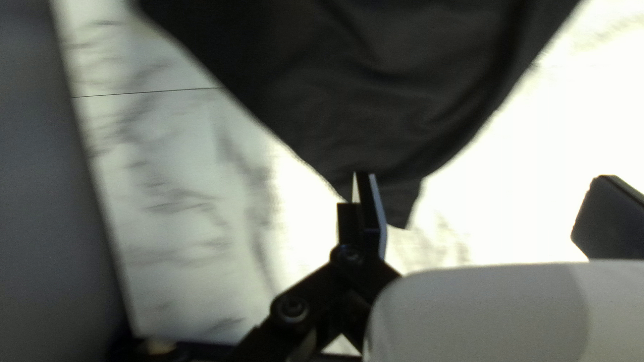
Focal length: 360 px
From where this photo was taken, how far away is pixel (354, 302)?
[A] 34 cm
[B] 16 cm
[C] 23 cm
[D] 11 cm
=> [D] 11 cm
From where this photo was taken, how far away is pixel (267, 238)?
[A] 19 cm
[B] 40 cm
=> [B] 40 cm
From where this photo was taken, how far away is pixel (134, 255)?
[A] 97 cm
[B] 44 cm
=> [B] 44 cm
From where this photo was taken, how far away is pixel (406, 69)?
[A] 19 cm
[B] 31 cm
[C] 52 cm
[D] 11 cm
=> [B] 31 cm
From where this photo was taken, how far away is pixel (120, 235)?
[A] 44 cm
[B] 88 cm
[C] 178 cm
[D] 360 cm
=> [A] 44 cm
